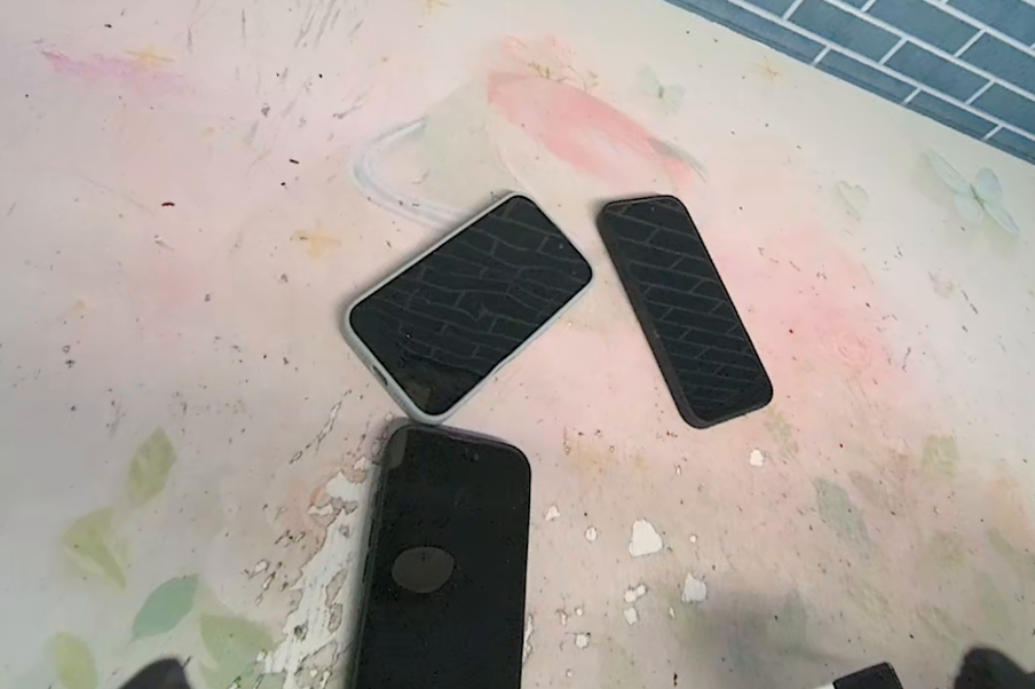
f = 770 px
- further back: the small black phone located at x=441, y=324 or the black phone case located at x=616, y=210: black phone case
- grip width for the small black phone located at x=441, y=324 (centimeters): 7.1
